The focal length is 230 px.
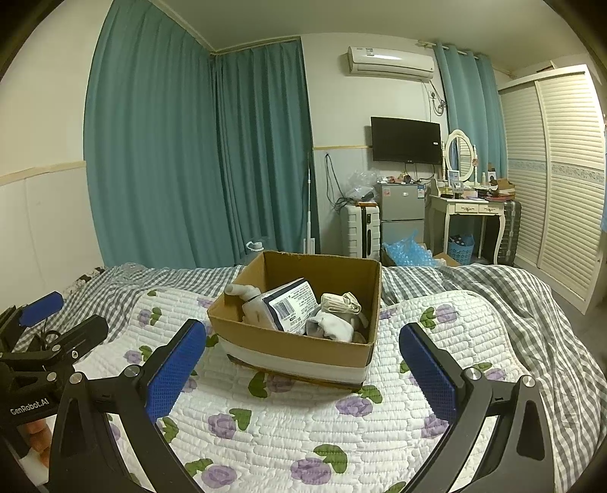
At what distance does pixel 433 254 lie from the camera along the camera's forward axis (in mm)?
1992

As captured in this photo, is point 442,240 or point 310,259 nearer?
point 310,259

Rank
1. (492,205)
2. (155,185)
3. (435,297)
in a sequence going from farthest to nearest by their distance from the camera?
(492,205), (155,185), (435,297)

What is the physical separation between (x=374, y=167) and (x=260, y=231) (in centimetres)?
131.3

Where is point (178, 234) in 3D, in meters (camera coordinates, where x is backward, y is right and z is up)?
(-1.461, -0.865, 0.140)

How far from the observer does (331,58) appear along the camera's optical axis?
1719 mm

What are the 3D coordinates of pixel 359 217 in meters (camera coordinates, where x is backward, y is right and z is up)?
(-1.796, 0.448, 0.297)

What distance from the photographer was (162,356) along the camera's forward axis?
0.233 feet

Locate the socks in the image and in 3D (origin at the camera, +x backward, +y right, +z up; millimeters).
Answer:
(337, 322), at (-307, 47, -93)

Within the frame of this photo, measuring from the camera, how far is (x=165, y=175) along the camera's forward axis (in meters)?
1.29

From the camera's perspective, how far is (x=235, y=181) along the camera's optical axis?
2203 millimetres

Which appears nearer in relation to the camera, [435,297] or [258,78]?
[435,297]

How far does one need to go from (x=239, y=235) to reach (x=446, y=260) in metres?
1.96

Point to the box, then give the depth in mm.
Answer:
(295,347), 263 mm

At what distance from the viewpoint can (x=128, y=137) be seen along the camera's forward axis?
0.89 m

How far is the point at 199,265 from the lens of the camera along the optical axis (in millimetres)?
1736

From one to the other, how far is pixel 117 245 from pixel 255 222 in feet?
5.07

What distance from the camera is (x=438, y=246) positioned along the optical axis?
1.94 meters

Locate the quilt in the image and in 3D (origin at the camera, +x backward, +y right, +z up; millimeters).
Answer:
[303, 436], at (-225, 1, -225)

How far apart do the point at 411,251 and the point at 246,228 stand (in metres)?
1.61
